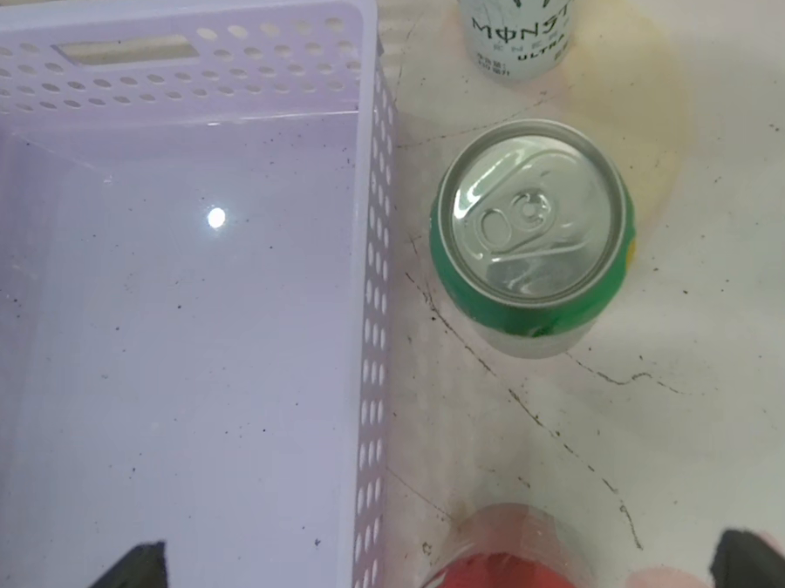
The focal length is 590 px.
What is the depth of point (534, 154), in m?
0.178
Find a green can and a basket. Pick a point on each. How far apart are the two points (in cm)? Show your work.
Green can: pixel (530, 220), depth ≈ 17.3 cm
Basket: pixel (71, 362), depth ≈ 30.6 cm
Offset in the image plane ≈ 22.8 cm
Depth offset = 30.6 − 17.3 = 13.3 cm
Distance = √(offset in the image plane² + depth offset²) = √(22.8² + 13.3²) = 26.4 cm
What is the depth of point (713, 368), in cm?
26.1
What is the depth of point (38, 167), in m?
0.340
